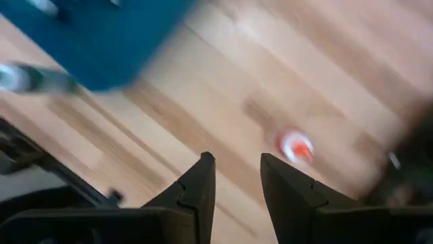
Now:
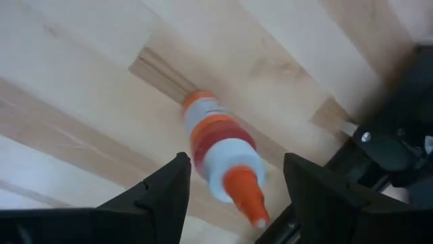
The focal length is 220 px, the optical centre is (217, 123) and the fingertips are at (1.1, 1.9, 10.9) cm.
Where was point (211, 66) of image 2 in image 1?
[286, 110]
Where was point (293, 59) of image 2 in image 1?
[335, 106]
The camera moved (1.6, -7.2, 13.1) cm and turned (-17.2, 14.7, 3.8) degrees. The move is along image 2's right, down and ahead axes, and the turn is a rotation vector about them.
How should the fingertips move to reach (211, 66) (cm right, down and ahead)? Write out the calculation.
Same point in image 1: (286, 110)
Lens distortion: small
Corrected for the turn = (286, 110) rotated by (17.2, -14.7, -3.8) degrees = (226, 39)
Shift in y = 39 − 66 = -27 px
Pixels from centre = 39 − 123 = -84 px
Depth = (focal length × move down − pixels from centre × move ahead) ÷ shift = (220 × (-7.2) − (-84) × 13.1) ÷ (-27) = (-1584 − (-1100.4)) ÷ (-27) = -483.6 ÷ (-27) = 17.9 cm
Right of the camera = (x − centre x) × depth ÷ focal length = (211 − 217) × 17.9 ÷ 220 = -0.5 cm
Down from the camera = (y − centre y) × depth ÷ focal length = (66 − 123) × 17.9 ÷ 220 = -4.6 cm
Offset = (right, down, depth) − fingertips = (-0.5, -4.6, 17.9) − (1.1, 1.9, 10.9) = (-1.6, -6.5, 7.0) cm
Would closing now pinch that exact spot? no
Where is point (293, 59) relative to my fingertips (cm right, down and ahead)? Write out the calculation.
Same point in image 1: (335, 106)
Lens distortion: small
Corrected for the turn = (335, 106) rotated by (17.2, -14.7, -3.8) degrees = (272, 35)
Shift in y = 35 − 59 = -24 px
Pixels from centre = 35 − 123 = -88 px
Depth = (focal length × move down − pixels from centre × move ahead) ÷ shift = (220 × (-7.2) − (-88) × 13.1) ÷ (-24) = (-1584 − (-1152.8)) ÷ (-24) = -431.2 ÷ (-24) = 18.0 cm
Right of the camera = (x − centre x) × depth ÷ focal length = (293 − 217) × 18.0 ÷ 220 = 6.2 cm
Down from the camera = (y − centre y) × depth ÷ focal length = (59 − 123) × 18.0 ÷ 220 = -5.2 cm
Offset = (right, down, depth) − fingertips = (6.2, -5.2, 18.0) − (1.1, 1.9, 10.9) = (5.1, -7.1, 7.1) cm
Would closing now pinch that exact spot? no
